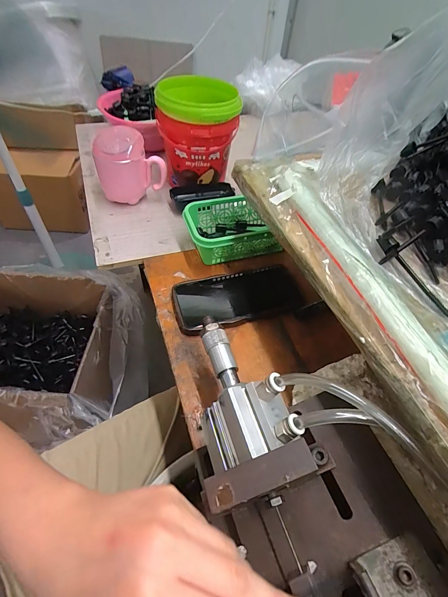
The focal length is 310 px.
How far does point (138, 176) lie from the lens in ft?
1.666

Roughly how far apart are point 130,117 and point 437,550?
73.5cm

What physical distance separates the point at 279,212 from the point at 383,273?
4.70 inches

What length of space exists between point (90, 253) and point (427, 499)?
58.16 inches

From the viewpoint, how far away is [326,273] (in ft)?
0.830

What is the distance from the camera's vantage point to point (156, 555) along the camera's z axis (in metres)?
0.146

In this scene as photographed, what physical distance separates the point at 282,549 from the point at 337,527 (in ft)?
0.142

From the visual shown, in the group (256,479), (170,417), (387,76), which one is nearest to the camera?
(256,479)

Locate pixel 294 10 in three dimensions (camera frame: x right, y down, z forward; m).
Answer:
(0.297, -1.215, 1.286)

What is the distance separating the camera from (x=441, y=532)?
0.220m

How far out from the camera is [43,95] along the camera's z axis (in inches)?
53.44

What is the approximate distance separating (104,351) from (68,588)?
58.1 centimetres

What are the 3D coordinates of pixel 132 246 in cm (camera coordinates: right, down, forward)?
(-13.9, -7.9, 46.2)

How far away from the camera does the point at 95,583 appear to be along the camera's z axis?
0.145m

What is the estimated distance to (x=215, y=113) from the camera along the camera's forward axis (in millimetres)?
445

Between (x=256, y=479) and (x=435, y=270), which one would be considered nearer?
(x=256, y=479)

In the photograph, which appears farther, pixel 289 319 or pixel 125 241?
pixel 125 241

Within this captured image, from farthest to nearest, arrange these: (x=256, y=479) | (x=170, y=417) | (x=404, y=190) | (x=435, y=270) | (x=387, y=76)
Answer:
(x=170, y=417) > (x=404, y=190) > (x=435, y=270) > (x=387, y=76) > (x=256, y=479)

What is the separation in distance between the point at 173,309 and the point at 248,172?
190 mm

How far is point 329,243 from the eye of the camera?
267 millimetres

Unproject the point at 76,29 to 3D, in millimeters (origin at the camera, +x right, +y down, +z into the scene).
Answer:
(-597, -1091, 1238)

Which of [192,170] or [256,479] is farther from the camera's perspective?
[192,170]

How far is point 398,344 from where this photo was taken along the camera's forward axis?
203mm
